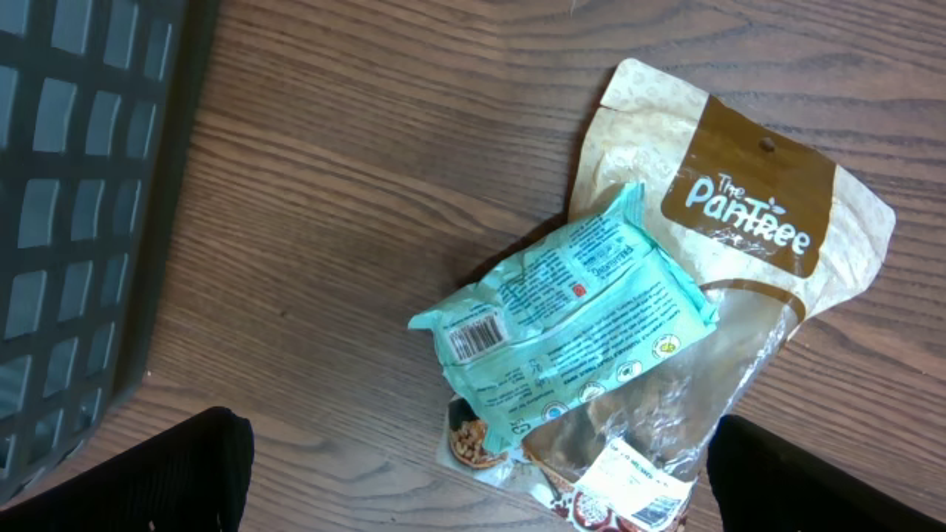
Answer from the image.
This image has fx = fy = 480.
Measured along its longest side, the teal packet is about 11.3 cm.
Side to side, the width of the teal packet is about 7.3 cm.
